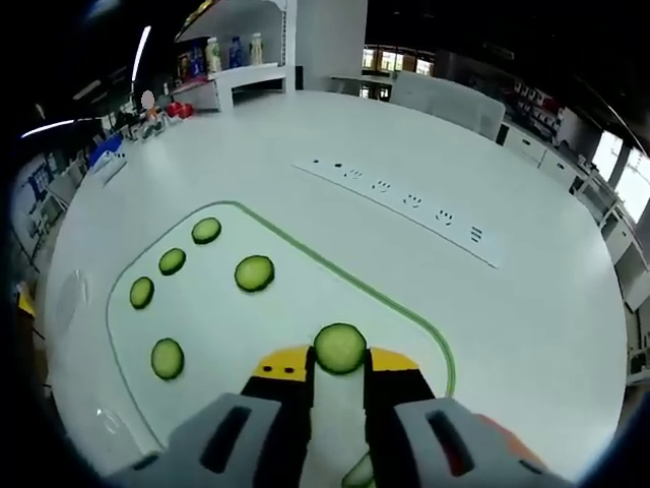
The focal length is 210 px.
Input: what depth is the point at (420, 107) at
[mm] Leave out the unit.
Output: 663
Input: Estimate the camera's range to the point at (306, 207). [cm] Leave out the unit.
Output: 22.1
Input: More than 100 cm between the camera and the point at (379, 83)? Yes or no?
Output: Yes
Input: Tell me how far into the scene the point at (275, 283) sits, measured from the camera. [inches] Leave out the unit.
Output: 6.1
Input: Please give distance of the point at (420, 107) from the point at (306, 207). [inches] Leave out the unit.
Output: 29.8
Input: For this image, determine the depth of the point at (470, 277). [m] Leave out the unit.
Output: 0.168
